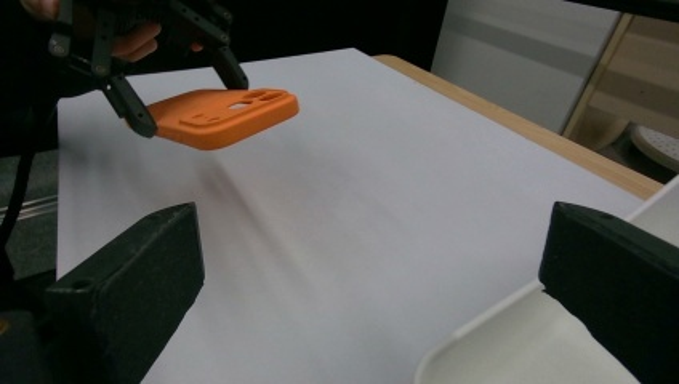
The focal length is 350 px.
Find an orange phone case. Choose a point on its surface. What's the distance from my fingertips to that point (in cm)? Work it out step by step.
Where the fingertips would meet: at (366, 218), depth ~ 11.2 cm
Orange phone case: at (205, 119), depth ~ 20.6 cm
Ahead = object depth - fingertip depth = 20.6 - 11.2 = 9.4 cm
Right of the fingertips ~ -8.8 cm
Down from the fingertips ~ -5.2 cm
Distance = sqrt(ahead**2 + right**2 + down**2) = sqrt(9.4**2 + (-8.8)**2 + (-5.2)**2) = 13.9 cm
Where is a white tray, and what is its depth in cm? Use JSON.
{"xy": [524, 344], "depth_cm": 21.2}
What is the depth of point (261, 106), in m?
0.211
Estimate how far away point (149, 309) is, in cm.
6.7
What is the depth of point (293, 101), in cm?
22.3
